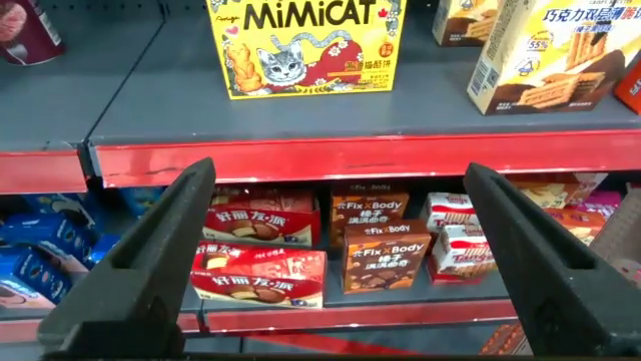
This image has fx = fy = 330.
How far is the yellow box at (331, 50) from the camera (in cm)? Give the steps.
Actual span ≈ 18.6 cm
Opposite edges: (216, 50), (399, 50)
Span in the image = 399 − 216 = 183 px
Depth = focal length × actual span / span in the image = 330 × 18.6 / 183 = 33.5 cm
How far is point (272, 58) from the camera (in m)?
0.33
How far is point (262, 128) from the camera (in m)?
0.32
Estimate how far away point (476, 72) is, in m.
0.36
